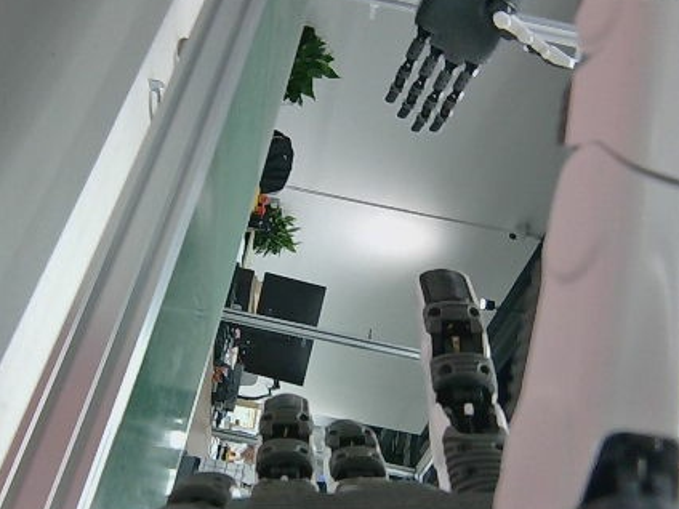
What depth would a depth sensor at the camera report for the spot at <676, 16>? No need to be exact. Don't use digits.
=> Eight centimetres.
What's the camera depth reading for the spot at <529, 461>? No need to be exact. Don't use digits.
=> Eight centimetres.
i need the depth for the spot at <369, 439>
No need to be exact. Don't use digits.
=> Twenty-four centimetres.
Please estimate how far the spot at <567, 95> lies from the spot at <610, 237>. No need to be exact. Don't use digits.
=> Two centimetres.
